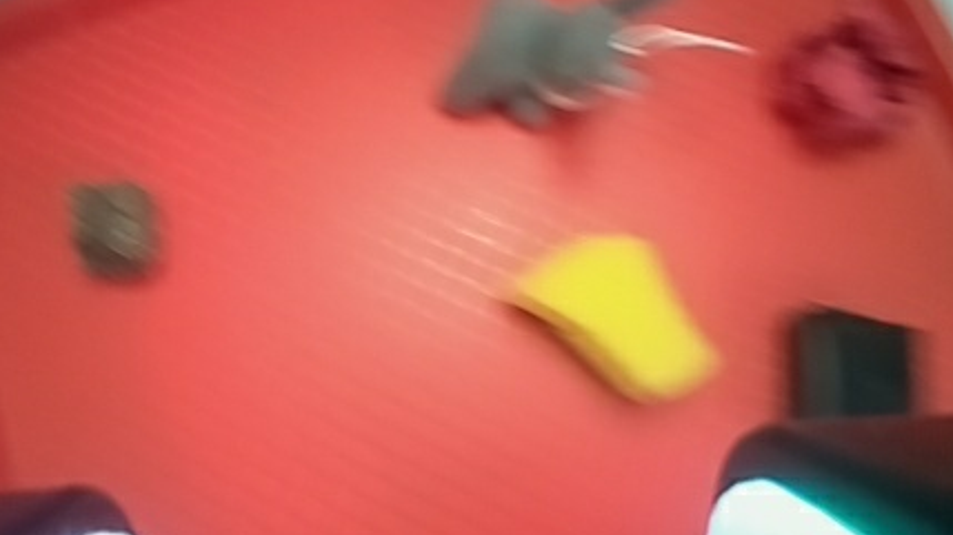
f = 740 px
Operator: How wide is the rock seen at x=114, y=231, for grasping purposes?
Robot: 3.2 centimetres.
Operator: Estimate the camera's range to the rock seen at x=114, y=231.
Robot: 26.8 centimetres.
